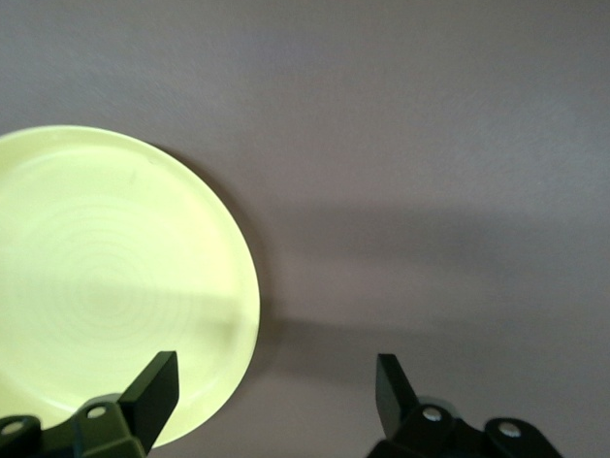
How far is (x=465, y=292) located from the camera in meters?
0.22

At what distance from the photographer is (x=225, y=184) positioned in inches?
8.18

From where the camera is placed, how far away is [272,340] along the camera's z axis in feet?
0.73

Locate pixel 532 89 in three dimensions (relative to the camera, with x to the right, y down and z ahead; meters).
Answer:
(0.124, -0.076, 0.202)

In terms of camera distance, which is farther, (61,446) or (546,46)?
(546,46)

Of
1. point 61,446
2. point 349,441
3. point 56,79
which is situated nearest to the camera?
point 61,446

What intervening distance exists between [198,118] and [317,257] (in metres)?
0.10

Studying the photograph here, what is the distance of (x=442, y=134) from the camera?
0.673 ft

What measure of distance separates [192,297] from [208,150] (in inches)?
3.22

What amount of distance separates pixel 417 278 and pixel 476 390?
0.270ft

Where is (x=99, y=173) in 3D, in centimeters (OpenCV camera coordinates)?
(-10.9, -2.9, 19.7)

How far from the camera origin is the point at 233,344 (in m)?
0.21

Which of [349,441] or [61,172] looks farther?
[349,441]

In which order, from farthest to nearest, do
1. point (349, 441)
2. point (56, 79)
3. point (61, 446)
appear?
1. point (349, 441)
2. point (56, 79)
3. point (61, 446)

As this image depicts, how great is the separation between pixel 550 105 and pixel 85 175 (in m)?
0.25

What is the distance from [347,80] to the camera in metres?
0.20

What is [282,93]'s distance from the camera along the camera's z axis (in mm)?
200

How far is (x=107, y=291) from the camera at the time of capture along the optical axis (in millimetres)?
209

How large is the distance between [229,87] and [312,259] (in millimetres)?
104

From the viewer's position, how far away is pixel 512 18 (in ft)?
0.64

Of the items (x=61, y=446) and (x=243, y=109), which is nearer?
(x=61, y=446)

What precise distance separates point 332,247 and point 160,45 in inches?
5.56

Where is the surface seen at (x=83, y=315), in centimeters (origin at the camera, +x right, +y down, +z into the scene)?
(-12.6, 4.9, 21.2)
